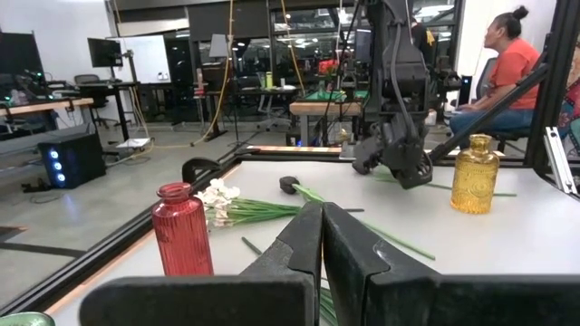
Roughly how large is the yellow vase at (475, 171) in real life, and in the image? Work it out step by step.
Real size: about 13.3 cm
Opposite edges: (470, 213), (481, 134)
Apparent size = sqrt((481 - 470)^2 + (213 - 134)^2) = 80 px
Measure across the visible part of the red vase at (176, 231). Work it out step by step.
Real size: about 4.8 cm
Opposite edges: (156, 234), (205, 227)
Apparent size = sqrt((205 - 156)^2 + (234 - 227)^2) = 49 px
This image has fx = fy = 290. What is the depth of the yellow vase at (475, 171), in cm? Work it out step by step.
Depth = focal length * real size / apparent size = 290 * 13.3 / 80 = 48.2 cm
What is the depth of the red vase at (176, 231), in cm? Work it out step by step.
Depth = focal length * real size / apparent size = 290 * 4.8 / 49 = 28.4 cm
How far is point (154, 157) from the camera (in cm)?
397.5
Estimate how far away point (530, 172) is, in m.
0.653
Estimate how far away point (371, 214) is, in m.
0.507
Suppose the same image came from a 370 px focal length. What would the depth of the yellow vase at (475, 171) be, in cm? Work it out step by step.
Depth = focal length * real size / apparent size = 370 * 13.3 / 80 = 61.5 cm
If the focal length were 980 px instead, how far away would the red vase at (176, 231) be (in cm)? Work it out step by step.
Depth = focal length * real size / apparent size = 980 * 4.8 / 49 = 96.0 cm
